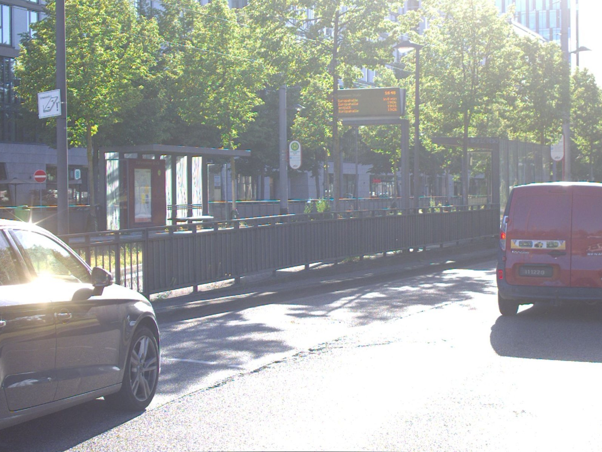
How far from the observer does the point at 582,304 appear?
1578 centimetres

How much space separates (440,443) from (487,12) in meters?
27.3

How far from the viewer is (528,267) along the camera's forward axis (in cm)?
1609

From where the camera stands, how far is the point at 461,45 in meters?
33.0

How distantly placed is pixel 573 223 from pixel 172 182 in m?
28.1

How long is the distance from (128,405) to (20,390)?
1721 millimetres

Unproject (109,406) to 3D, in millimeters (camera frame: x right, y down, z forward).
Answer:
(-1280, 1196, 8597)

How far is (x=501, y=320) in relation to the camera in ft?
54.9

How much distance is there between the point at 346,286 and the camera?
69.0 feet

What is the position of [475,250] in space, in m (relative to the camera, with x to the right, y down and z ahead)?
(4.18, 0.58, 30.97)

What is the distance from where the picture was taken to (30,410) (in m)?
7.37

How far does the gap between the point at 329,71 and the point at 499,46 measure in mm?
10252

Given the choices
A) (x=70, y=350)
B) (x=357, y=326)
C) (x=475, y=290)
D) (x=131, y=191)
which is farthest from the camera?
(x=131, y=191)

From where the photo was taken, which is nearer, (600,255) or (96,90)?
(600,255)

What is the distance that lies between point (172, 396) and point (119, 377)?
1.56 meters

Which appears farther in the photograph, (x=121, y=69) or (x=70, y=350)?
(x=121, y=69)

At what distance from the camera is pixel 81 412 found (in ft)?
28.0

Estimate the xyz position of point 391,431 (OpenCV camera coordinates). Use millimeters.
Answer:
(607, 1378, 8716)

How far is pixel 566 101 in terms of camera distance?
43681 millimetres

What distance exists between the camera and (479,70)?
3434cm

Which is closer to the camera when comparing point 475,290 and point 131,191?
point 475,290

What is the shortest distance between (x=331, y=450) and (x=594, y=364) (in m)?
5.19

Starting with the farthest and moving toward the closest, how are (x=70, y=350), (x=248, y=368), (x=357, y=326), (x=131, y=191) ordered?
(x=131, y=191) → (x=357, y=326) → (x=248, y=368) → (x=70, y=350)
